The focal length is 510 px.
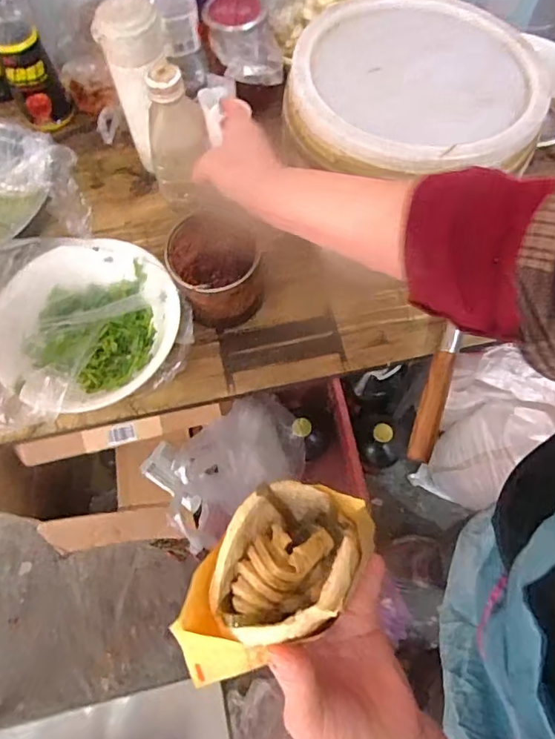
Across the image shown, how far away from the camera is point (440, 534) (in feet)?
3.688

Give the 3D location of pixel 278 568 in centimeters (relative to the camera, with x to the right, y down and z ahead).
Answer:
(0.0, 10.3, 27.6)

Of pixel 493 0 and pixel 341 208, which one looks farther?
pixel 493 0

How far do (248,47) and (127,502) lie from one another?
0.829m

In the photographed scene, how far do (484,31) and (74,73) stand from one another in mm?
530

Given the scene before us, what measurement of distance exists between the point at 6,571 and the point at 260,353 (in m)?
0.925

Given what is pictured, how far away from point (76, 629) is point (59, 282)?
85.3 centimetres

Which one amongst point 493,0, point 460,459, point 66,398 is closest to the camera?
point 66,398

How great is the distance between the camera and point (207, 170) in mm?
432

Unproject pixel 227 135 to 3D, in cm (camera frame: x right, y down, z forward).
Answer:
(-4.4, -20.5, 43.7)

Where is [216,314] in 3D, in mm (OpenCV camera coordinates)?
(-66, -60, 550)

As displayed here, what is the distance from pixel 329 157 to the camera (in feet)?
1.428

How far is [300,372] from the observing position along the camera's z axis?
0.566 metres

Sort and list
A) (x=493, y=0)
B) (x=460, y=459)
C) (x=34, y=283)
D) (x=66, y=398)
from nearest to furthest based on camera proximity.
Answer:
(x=66, y=398) < (x=34, y=283) < (x=493, y=0) < (x=460, y=459)

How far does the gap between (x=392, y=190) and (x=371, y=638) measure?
1.000ft

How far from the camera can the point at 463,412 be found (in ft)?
3.611

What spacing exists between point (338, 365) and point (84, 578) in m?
0.871

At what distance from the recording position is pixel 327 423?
109.7cm

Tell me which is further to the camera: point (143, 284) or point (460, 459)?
point (460, 459)

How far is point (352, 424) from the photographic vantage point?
3.672 ft

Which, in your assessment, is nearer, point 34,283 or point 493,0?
point 34,283

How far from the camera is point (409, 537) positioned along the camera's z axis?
1118 millimetres

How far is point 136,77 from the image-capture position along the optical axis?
535 millimetres
